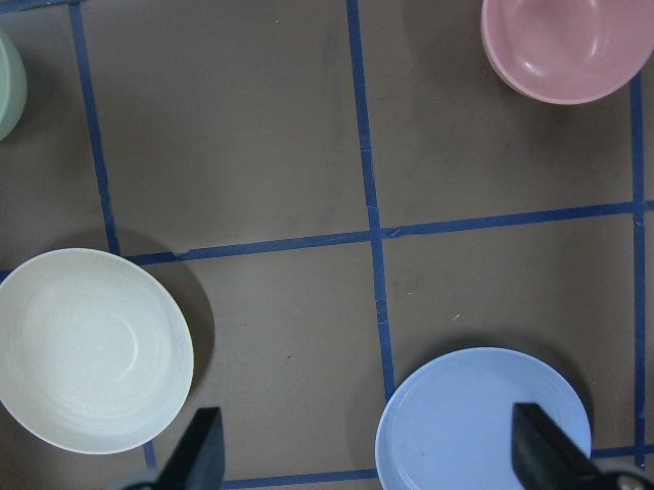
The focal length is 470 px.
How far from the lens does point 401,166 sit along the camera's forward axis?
0.430 metres

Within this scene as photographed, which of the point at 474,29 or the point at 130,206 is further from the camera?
the point at 130,206

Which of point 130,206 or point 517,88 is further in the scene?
point 130,206

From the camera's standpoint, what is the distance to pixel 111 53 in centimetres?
42.2

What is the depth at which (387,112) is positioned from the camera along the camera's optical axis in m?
0.423

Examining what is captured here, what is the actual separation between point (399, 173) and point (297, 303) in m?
0.155

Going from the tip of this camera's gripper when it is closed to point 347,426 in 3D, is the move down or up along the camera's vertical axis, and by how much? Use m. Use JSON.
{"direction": "down", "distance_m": 0.123}

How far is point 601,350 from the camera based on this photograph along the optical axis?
1.476ft

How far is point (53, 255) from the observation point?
1.389 feet

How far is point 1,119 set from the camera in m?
0.384

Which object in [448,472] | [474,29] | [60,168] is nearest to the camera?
[474,29]

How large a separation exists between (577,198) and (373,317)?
0.217 meters

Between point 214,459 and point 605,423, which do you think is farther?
point 605,423

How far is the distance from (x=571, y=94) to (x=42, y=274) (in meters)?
0.487

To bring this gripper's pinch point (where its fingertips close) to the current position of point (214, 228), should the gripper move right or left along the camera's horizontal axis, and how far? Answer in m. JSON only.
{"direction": "left", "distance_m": 0.122}

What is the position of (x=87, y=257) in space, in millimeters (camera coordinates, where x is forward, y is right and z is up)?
(427, -222, -14)

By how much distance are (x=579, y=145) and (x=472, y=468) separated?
0.325 metres

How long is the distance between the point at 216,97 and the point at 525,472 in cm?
38.5

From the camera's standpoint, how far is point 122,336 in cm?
45.6

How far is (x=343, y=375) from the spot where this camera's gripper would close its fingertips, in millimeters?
309

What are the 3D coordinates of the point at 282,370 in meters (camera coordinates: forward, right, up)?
(0.461, -0.049, -0.125)

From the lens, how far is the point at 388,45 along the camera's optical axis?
16.31 inches

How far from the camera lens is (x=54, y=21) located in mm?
419

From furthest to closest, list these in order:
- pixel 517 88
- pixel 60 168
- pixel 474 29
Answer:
pixel 60 168
pixel 474 29
pixel 517 88

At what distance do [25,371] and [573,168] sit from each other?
0.554 m

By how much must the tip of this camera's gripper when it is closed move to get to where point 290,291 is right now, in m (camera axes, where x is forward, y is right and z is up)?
(0.290, -0.051, 0.013)

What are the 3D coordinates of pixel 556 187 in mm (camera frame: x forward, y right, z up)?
(428, 203, 50)
